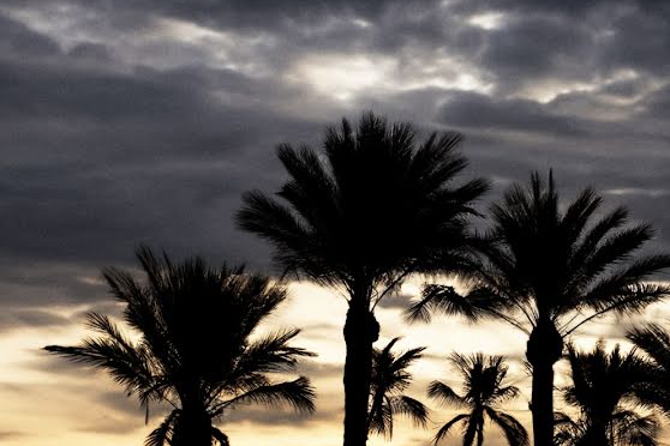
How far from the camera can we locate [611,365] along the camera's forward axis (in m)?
36.2

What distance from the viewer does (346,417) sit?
105 ft

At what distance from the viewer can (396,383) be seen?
1731 inches

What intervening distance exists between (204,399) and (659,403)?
11067 mm

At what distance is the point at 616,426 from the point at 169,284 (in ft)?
47.2

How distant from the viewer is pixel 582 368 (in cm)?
3733

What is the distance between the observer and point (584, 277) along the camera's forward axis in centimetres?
3548

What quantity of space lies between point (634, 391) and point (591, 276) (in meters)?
3.34

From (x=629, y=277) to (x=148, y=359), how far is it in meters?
12.9

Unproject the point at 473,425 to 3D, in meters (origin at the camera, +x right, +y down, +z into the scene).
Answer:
(4.94, 7.21, 47.88)

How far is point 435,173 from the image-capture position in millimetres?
32582

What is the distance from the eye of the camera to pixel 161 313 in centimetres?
3191

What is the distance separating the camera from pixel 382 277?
33.1 meters

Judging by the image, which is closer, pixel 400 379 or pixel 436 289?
pixel 436 289

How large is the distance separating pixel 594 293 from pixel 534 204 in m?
2.87

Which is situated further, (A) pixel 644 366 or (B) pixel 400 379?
(B) pixel 400 379

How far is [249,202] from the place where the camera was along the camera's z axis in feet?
110

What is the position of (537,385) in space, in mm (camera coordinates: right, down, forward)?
(5301, 4260, 35169)

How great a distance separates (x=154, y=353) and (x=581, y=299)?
1151 cm

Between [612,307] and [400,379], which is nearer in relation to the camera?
[612,307]

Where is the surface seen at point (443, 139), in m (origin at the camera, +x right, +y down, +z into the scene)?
(2.65, -2.04, 32.55)
